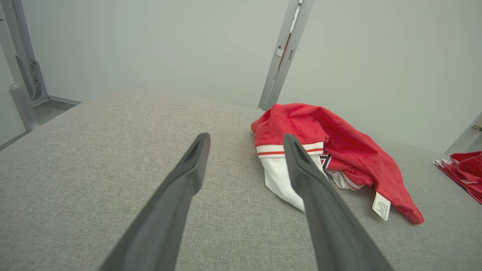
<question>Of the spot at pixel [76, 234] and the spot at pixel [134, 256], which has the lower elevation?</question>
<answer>The spot at pixel [76, 234] is lower.</answer>
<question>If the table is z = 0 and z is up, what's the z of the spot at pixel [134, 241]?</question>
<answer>It's 14.1 cm up.</answer>
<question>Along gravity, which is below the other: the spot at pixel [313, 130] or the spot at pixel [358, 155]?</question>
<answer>The spot at pixel [358, 155] is lower.</answer>
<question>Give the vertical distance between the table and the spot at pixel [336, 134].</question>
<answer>Its height is 6.8 cm.</answer>
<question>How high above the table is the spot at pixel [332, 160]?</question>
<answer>Its height is 3.3 cm.</answer>
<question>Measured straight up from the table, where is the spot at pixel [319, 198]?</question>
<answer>It's 15.0 cm up.</answer>
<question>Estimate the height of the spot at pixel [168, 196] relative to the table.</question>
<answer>Its height is 14.0 cm.</answer>
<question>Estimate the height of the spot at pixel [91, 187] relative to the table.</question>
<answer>Its height is 0.0 cm.</answer>
